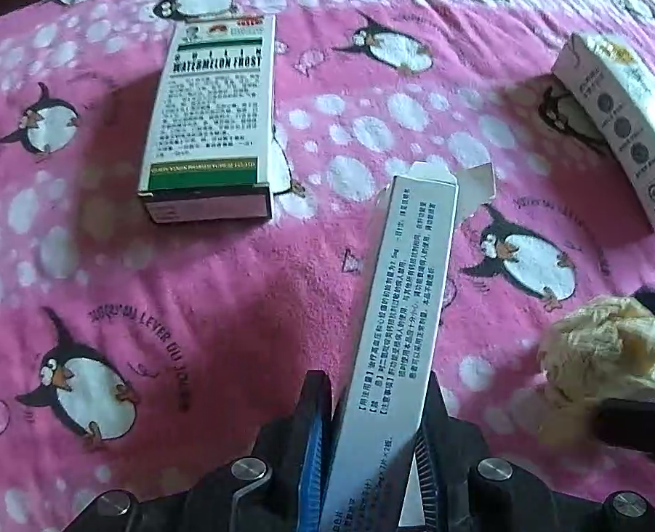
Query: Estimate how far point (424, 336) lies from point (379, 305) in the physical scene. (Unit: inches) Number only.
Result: 0.5
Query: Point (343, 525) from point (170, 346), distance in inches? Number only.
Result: 3.9
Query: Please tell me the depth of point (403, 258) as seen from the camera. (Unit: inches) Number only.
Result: 4.4
